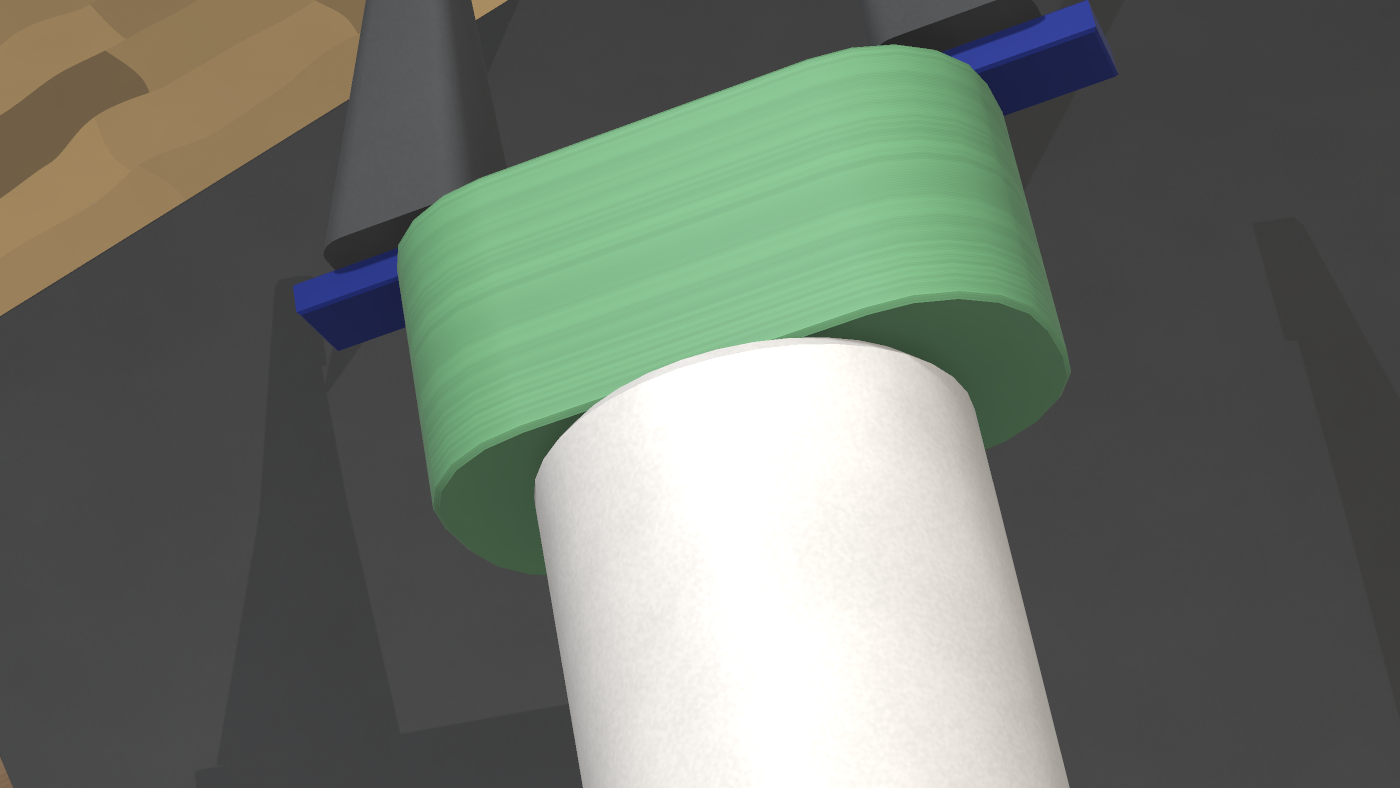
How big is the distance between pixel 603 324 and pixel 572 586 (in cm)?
4.0

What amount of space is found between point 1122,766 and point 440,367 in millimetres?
258

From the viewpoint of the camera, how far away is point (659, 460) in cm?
44.2

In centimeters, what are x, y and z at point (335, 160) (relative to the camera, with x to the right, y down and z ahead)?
(-9.0, -5.8, 78.5)

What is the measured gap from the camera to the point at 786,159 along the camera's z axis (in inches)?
18.27

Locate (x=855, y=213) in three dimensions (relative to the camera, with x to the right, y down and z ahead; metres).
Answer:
(0.022, -0.026, 0.456)

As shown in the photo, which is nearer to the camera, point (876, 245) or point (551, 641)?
point (876, 245)

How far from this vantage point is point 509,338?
0.468 metres

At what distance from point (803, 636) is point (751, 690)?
10 mm

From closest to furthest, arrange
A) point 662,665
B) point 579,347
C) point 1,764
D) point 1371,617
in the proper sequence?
point 662,665, point 579,347, point 1,764, point 1371,617

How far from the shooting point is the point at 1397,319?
29.47 inches

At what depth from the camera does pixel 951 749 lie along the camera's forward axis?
420 mm

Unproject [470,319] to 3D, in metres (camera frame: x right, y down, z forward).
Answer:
(-0.034, -0.011, 0.473)

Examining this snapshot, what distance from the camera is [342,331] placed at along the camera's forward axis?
0.515m

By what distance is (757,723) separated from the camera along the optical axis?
42.0cm

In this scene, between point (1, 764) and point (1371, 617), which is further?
point (1371, 617)

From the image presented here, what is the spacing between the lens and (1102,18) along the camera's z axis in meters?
0.806

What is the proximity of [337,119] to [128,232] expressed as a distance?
1.040 meters

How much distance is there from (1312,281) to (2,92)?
49.40 inches

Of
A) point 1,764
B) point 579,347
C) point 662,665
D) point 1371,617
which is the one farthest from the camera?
point 1371,617

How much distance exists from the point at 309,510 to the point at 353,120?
224mm

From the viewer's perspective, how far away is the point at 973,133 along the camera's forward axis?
1.540 feet
